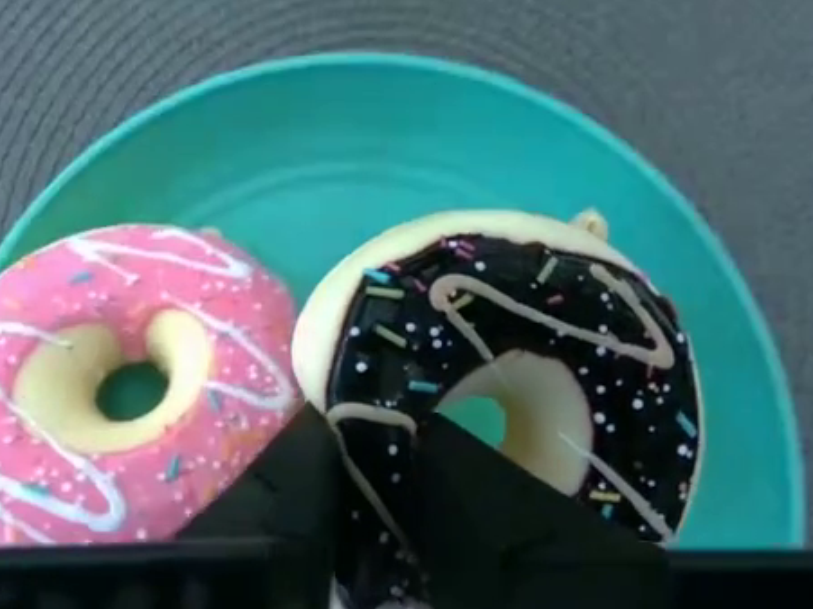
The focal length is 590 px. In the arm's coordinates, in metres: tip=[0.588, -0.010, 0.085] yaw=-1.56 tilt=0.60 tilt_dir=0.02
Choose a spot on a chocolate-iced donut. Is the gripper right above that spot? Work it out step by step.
Chocolate-iced donut: pixel (489, 303)
Where the gripper would land: (378, 426)
Error right in the image ≈ 0.016 m
Error up in the image ≈ 0.018 m
Image right, in the arm's axes = (cos(yaw), sin(yaw)) = (cos(-1.56), sin(-1.56)) = (0.011, -1.000)
Image up, in the arm's axes = (-sin(yaw), cos(yaw)) = (1.000, 0.011)
Move = error right × image right + error up × image up = 0.016 × (0.011, -1.000) + 0.018 × (1.000, 0.011) = (0.018, -0.016) m
Target = tip + move = (0.588, -0.010) + (0.018, -0.016) = (0.606, -0.026) m
Length of the move = √(0.018² + (-0.016)²) = 0.024 m
Lined up (within 0.02 m)? 0.024 ≥ 0.02, so no
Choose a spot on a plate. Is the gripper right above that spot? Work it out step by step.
Plate: pixel (312, 148)
Where the gripper would land: (378, 426)
Error right in the image ≈ -0.014 m
Error up in the image ≈ 0.078 m
Image right, in the arm's axes = (cos(yaw), sin(yaw)) = (cos(-1.56), sin(-1.56)) = (0.011, -1.000)
Image up, in the arm's axes = (-sin(yaw), cos(yaw)) = (1.000, 0.011)
Move = error right × image right + error up × image up = -0.014 × (0.011, -1.000) + 0.078 × (1.000, 0.011) = (0.078, 0.015) m
Target = tip + move = (0.588, -0.010) + (0.078, 0.015) = (0.666, 0.005) m
Length of the move = √(0.078² + 0.015²) = 0.079 m
Lined up (within 0.02 m)? 0.079 ≥ 0.02, so no
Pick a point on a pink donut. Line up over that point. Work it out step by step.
Pink donut: pixel (136, 292)
Where the gripper would land: (378, 426)
Error right in the image ≈ -0.053 m
Error up in the image ≈ 0.031 m
Image right, in the arm's axes = (cos(yaw), sin(yaw)) = (cos(-1.56), sin(-1.56)) = (0.011, -1.000)
Image up, in the arm's axes = (-sin(yaw), cos(yaw)) = (1.000, 0.011)
Move = error right × image right + error up × image up = -0.053 × (0.011, -1.000) + 0.031 × (1.000, 0.011) = (0.030, 0.053) m
Target = tip + move = (0.588, -0.010) + (0.030, 0.053) = (0.618, 0.043) m
Length of the move = √(0.030² + 0.053²) = 0.061 m
Lined up already (within 0.02 m)? 0.061 ≥ 0.02, so no
